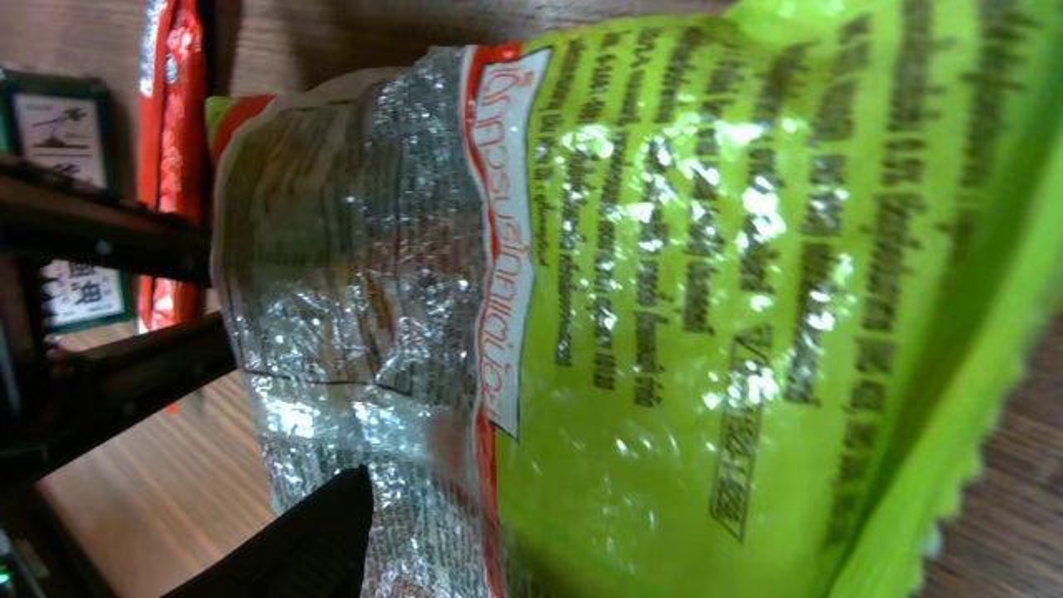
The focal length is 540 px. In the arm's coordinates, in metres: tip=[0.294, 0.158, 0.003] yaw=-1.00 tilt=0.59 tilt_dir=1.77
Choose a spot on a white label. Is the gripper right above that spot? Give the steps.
White label: at (510, 80)
Where the gripper would land: (525, 495)
Error right in the image: about -0.001 m
Error up in the image: about 0.068 m
Image right, in the arm's axes = (cos(yaw), sin(yaw)) = (cos(-1.00), sin(-1.00)) = (0.540, -0.841)
Image up, in the arm's axes = (-sin(yaw), cos(yaw)) = (0.841, 0.540)
Move = error right * image right + error up * image up = -0.001 * (0.540, -0.841) + 0.068 * (0.841, 0.540) = (0.057, 0.038) m
New position = tip + move = (0.294, 0.158) + (0.057, 0.038) = (0.351, 0.196) m
Distance to move = sqrt(0.057^2 + 0.038^2) = 0.069 m
Lined up (within 0.02 m)? 0.069 >= 0.02, so no
